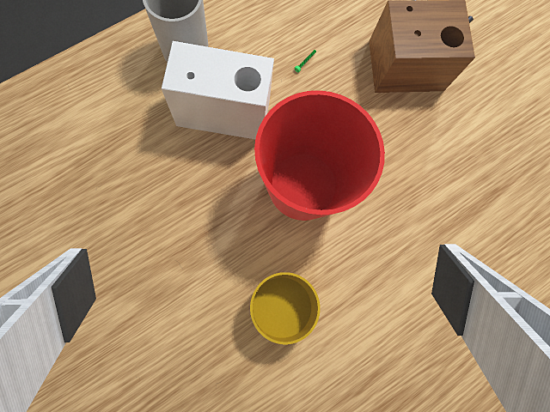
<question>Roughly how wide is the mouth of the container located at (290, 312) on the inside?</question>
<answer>About 4.6 centimetres</answer>
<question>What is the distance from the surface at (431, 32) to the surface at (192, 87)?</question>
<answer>About 19.1 centimetres</answer>
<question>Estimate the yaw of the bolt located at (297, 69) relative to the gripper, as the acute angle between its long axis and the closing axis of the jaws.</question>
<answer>About 48 deg</answer>
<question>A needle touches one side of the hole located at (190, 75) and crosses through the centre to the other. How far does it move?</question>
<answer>About 0.6 centimetres</answer>
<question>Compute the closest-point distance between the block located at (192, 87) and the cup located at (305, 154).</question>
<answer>About 1.3 centimetres</answer>
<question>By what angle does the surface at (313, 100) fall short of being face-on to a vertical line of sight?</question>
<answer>About 81 deg</answer>
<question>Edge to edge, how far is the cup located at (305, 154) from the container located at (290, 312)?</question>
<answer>About 4.1 centimetres</answer>
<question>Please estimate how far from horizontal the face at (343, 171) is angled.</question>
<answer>About 81 deg</answer>
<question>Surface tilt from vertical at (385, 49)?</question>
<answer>About 0 deg</answer>
